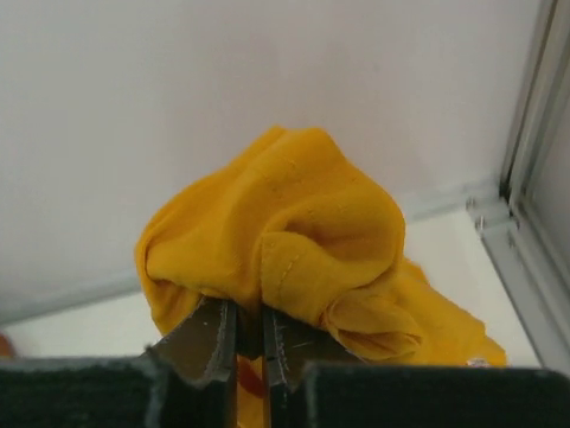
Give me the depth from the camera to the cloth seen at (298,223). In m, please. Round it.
0.12 metres.
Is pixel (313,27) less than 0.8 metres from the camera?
Yes.
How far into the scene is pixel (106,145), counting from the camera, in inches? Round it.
18 inches.
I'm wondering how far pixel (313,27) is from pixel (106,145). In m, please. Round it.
0.23 metres.
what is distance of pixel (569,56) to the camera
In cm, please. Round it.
45 centimetres.
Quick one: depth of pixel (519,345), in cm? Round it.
48 centimetres.
